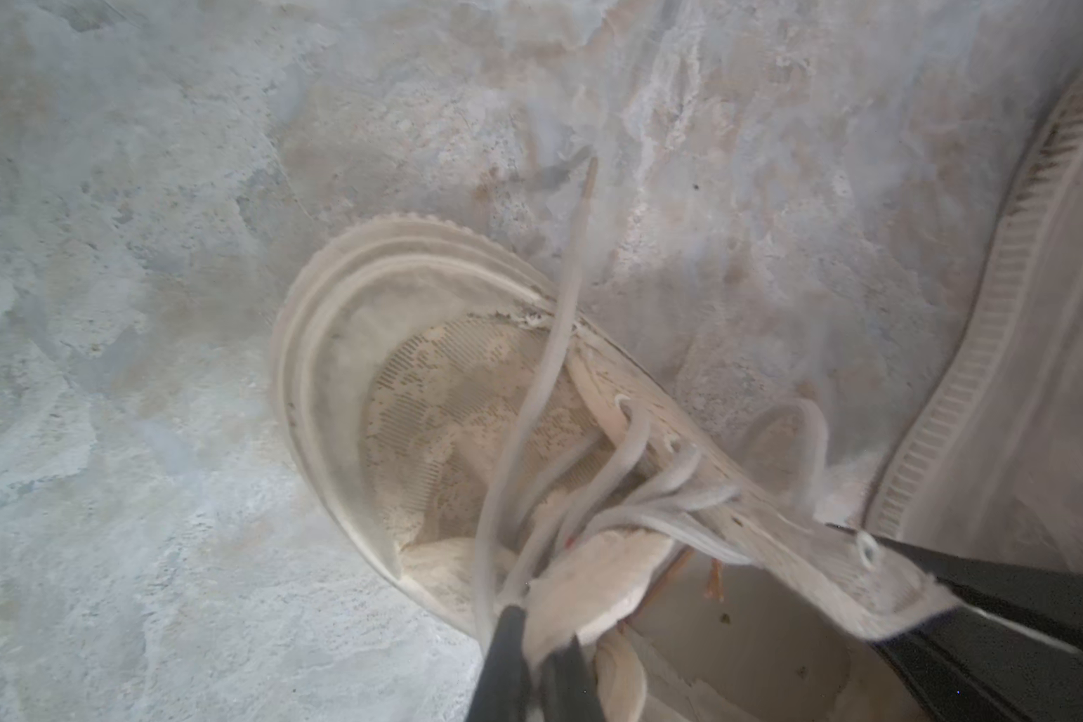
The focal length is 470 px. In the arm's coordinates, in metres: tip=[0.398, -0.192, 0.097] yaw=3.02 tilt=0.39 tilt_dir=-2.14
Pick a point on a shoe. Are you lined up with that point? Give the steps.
Shoe: pixel (1061, 456)
Going straight down, the gripper lands at: (495, 469)
Error right in the image ≈ 0.183 m
Error up in the image ≈ 0.010 m
Image right, in the arm's axes = (cos(yaw), sin(yaw)) = (cos(3.02), sin(3.02)) = (-0.993, 0.121)
Image up, in the arm's axes = (-sin(yaw), cos(yaw)) = (-0.121, -0.993)
Move = error right · image right + error up · image up = 0.183 · (-0.993, 0.121) + 0.010 · (-0.121, -0.993) = (-0.183, 0.012) m
Target = tip + move = (0.398, -0.192) + (-0.183, 0.012) = (0.215, -0.180) m
Length of the move = √((-0.183)² + 0.012²) = 0.183 m
Lined up (within 0.02 m)? 0.183 ≥ 0.02, so no
